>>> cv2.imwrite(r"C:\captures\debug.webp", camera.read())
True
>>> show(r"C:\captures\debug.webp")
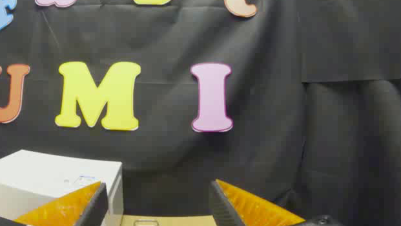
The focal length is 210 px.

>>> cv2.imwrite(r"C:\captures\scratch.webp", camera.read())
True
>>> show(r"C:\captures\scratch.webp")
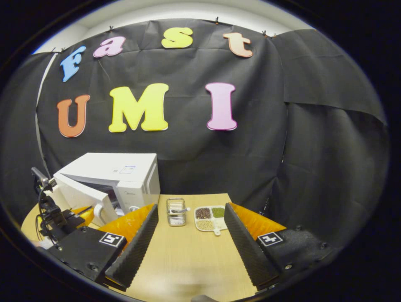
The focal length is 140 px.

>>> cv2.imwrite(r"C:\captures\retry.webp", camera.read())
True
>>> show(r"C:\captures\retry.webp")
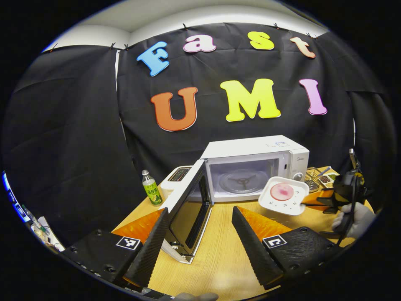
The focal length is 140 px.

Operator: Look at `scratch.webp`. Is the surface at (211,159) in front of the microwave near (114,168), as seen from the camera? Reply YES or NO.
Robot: NO.
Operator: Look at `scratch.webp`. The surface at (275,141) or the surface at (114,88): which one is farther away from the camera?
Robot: The surface at (275,141).
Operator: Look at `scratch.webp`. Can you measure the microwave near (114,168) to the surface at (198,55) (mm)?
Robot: 805 mm.
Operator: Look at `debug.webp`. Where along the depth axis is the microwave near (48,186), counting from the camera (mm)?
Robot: 382 mm.
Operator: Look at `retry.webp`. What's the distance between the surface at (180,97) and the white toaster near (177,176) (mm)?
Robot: 529 mm.
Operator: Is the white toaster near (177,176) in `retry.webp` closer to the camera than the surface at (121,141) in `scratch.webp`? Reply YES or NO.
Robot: YES.
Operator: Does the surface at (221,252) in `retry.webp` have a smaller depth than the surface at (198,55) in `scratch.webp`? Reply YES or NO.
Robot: YES.
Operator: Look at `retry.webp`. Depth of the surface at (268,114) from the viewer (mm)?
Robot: 691 mm.
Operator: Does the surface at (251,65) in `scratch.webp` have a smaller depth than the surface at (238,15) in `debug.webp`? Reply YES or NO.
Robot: YES.
